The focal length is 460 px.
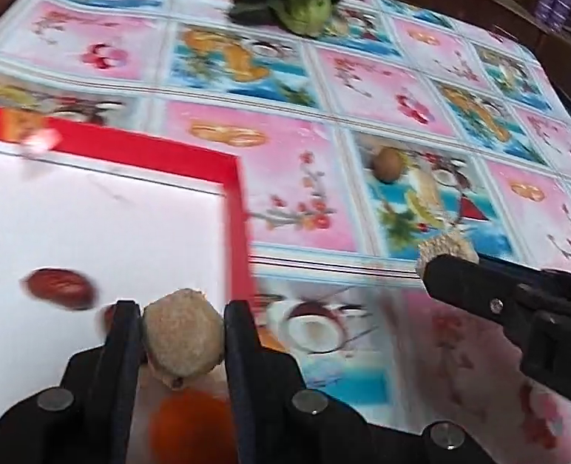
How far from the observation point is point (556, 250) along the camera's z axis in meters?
0.347

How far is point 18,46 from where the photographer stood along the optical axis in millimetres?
299

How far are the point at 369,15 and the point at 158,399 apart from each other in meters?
0.566

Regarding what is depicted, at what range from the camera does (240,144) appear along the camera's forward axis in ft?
1.000

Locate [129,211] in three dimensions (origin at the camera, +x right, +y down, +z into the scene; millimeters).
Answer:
(-82, -11, 229)

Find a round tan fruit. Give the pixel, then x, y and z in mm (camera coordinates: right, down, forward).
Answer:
[184,337], at (-25, 27, 111)

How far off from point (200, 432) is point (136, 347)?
0.060 meters

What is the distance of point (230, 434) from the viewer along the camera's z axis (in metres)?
0.146

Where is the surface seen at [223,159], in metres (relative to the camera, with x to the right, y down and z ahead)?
(-0.034, -0.040, 0.248)

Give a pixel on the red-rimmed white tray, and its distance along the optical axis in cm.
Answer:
(51, 147), 22.4 cm

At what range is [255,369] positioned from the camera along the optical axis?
92 mm

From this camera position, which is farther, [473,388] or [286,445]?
[473,388]

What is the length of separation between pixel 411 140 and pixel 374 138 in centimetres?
4.0

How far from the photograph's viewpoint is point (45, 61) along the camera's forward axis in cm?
30.6

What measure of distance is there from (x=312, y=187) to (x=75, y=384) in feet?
0.763

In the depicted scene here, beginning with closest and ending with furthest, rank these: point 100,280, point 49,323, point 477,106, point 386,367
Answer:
point 49,323 → point 100,280 → point 386,367 → point 477,106

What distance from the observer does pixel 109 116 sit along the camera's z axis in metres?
0.286

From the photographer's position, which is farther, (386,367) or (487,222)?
(487,222)

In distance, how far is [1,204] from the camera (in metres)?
0.198
